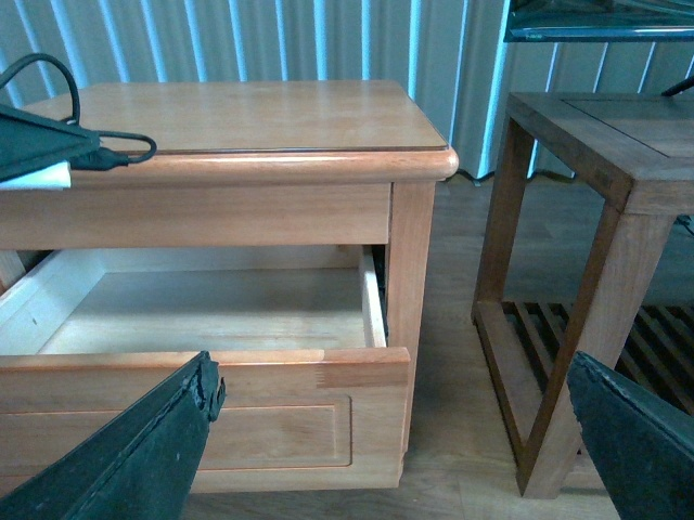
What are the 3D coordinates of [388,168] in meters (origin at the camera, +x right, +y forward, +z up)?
(0.033, 0.353, 0.079)

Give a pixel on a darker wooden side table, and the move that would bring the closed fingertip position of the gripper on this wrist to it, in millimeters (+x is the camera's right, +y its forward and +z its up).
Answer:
[586,163], offset (239, 343, 128)

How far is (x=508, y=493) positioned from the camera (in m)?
0.61

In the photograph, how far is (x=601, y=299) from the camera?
423mm

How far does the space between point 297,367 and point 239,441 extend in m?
0.09

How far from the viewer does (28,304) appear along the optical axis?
1.399 ft

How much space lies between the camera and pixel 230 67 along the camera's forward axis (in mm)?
1500

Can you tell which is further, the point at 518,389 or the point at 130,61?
the point at 130,61

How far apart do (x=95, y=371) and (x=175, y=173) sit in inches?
6.30

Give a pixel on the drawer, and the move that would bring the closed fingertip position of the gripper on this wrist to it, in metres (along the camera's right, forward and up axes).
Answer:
(207, 309), offset (-0.172, 0.404, -0.029)

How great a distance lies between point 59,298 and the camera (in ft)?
1.55

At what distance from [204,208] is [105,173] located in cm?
8.0

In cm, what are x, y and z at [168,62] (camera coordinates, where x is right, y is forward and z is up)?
(-62.6, 149.8, 71.0)

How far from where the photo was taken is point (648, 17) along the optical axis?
452mm

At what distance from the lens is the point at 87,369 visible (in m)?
0.28

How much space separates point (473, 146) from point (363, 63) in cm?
51.1

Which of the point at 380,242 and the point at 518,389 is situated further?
the point at 518,389

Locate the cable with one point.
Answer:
(75, 99)

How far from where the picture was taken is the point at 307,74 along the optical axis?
1502mm
